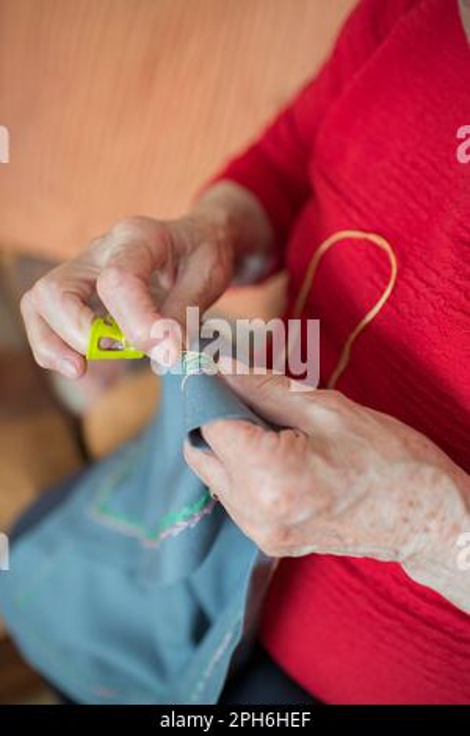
- range to the orange thread located at (370, 312): 55.6 centimetres
